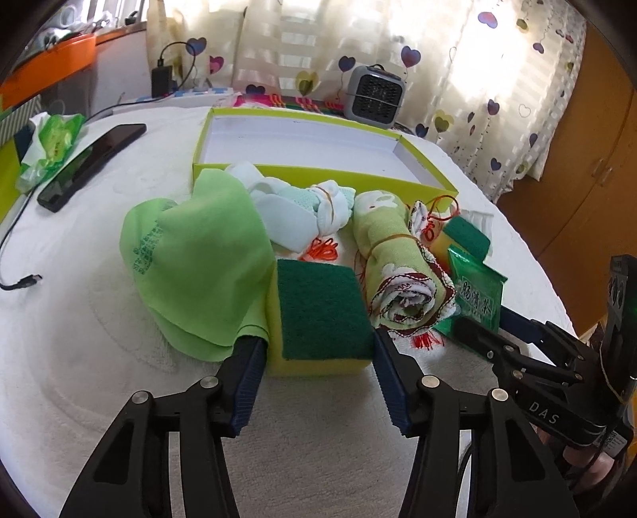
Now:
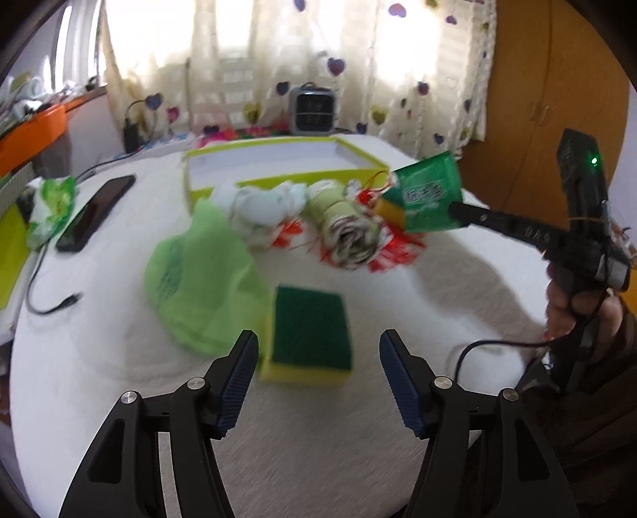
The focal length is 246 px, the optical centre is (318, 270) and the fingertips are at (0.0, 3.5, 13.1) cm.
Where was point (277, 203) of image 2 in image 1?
[311, 215]
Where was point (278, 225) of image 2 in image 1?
[306, 245]
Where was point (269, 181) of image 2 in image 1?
[306, 174]
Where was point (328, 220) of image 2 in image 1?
[382, 263]
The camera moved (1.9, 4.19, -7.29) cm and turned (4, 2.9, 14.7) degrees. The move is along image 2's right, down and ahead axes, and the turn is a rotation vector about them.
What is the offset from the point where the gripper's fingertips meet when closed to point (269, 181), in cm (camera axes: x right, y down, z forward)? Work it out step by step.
Match in image 1: (306, 174)
Lens distortion: too large to triangulate
Estimated depth ~ 25.8 cm
Right of the camera ~ -5.4 cm
Down from the camera ~ -9.9 cm
Offset = (right, down, depth) - fingertips = (-5.4, -9.9, 25.8) - (0.0, 3.5, 13.1) = (-5.4, -13.4, 12.7) cm
Between the fingers? no
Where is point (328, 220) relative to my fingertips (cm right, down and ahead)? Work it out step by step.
Match in image 1: (382, 263)
Lens distortion: small
Without the rotation = (382, 263) rotated by (-4, -2.9, -14.7) degrees = (367, 266)
Disparity in y = 266 - 220 = 46 px
Pixels from centre = 266 - 270 = -4 px
Depth = (focal length * move down - pixels from centre * move ahead) / disparity = (246 * 4.19 - (-4) * (-7.29)) / 46 = (1030.74 - 29.16) / 46 = 1001.58 / 46 = 21.8 cm
Right of the camera = (x - centre x) * depth / focal length = (328 - 318) * 21.8 / 246 = 0.9 cm
Down from the camera = (y - centre y) * depth / focal length = (220 - 270) * 21.8 / 246 = -4.4 cm
Offset = (right, down, depth) - fingertips = (0.9, -4.4, 21.8) - (0.0, 3.5, 13.1) = (0.9, -7.9, 8.7) cm
Between the fingers? no
